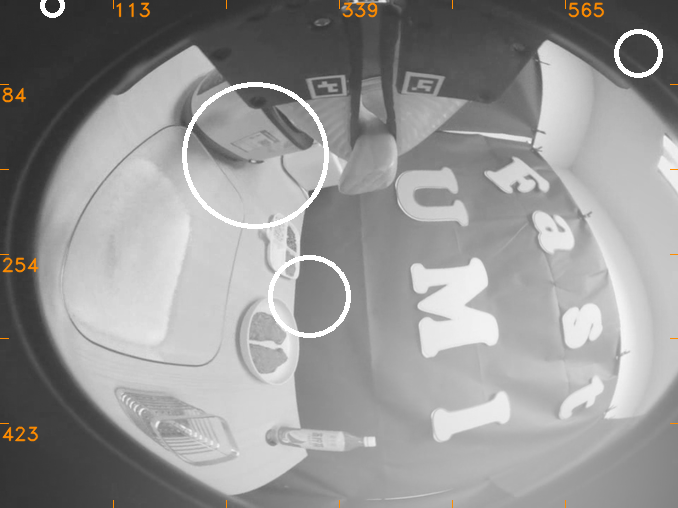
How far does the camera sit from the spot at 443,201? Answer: 785 millimetres
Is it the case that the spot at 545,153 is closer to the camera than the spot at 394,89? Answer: No
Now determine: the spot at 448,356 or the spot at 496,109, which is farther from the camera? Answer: The spot at 496,109
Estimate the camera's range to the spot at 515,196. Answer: 717 millimetres
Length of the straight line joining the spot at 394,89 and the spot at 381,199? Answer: 801 millimetres
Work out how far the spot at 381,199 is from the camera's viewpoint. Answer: 833 millimetres
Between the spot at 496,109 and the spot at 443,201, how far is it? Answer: 907 millimetres
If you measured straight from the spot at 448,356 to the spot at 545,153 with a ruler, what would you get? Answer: 1306 millimetres
